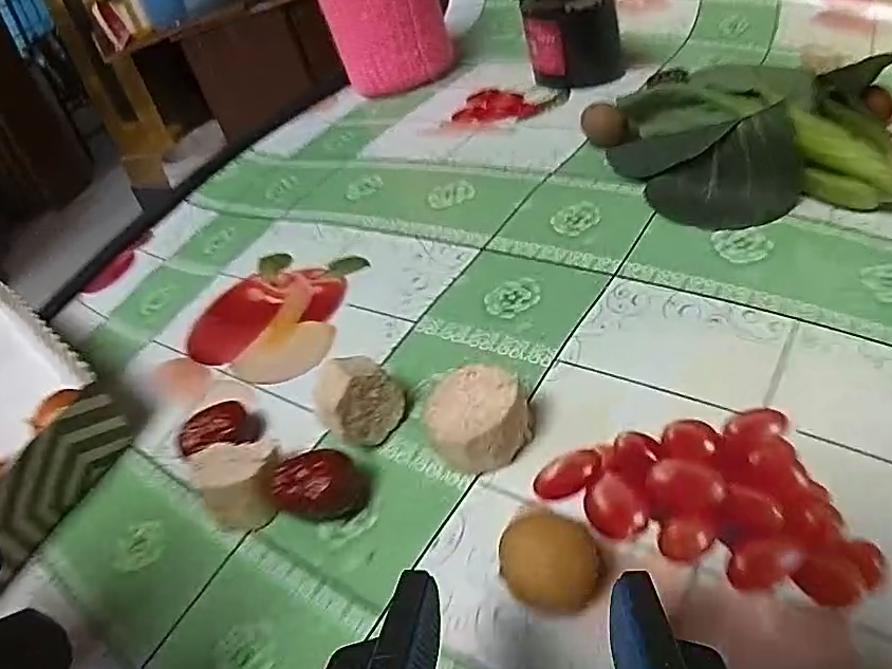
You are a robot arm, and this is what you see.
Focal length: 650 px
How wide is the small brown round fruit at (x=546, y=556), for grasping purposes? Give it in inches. 0.9 in or so.
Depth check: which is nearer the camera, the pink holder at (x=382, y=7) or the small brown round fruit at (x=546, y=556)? That would be the small brown round fruit.
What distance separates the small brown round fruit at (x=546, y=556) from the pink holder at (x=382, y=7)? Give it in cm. Close to 37.8 cm.
